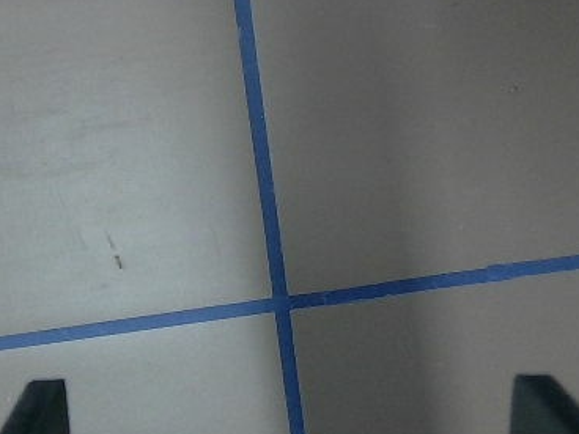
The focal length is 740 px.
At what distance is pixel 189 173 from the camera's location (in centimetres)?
46.3

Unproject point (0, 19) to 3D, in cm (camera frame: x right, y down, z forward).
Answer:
(-17.5, -12.0, 43.2)

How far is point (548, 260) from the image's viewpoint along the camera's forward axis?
49.5cm

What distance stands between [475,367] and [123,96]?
0.967 ft

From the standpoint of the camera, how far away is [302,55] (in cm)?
45.2

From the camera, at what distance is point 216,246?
476 millimetres

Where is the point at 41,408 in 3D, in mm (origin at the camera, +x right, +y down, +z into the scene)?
(-42, 33, 124)

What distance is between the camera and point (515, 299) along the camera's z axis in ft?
1.641

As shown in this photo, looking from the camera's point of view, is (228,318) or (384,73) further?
(228,318)

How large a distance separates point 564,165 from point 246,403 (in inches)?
10.24

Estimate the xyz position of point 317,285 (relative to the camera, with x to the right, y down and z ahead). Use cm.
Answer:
(1.8, 4.5, 48.7)

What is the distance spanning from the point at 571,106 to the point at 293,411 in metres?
0.269

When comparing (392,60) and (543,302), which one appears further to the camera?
(543,302)

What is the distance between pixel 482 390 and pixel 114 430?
9.97 inches

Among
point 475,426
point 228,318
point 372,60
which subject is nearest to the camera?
point 372,60

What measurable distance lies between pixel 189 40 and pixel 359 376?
24.9 cm

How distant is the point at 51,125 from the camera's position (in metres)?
0.449

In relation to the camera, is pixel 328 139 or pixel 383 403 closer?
pixel 328 139

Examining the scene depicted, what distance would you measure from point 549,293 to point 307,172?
0.182 meters

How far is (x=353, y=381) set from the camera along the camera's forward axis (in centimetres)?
50.5

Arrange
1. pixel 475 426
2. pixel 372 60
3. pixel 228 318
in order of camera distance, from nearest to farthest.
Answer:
1. pixel 372 60
2. pixel 228 318
3. pixel 475 426

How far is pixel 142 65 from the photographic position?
0.445 metres

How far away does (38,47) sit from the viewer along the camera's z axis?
43.8cm
